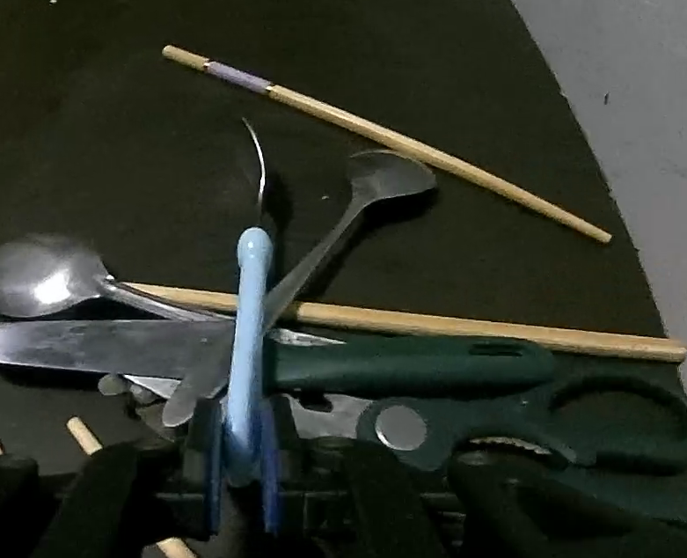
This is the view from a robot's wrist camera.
The point at x=3, y=422 — depth?
Looks like 0.181 metres.
Along the viewing direction, how far away is the point at x=522, y=406?
It's roughly 0.199 metres from the lens.
I want to know how far the point at x=3, y=422 is from the point at x=492, y=20.
Somewhere around 0.378 metres.
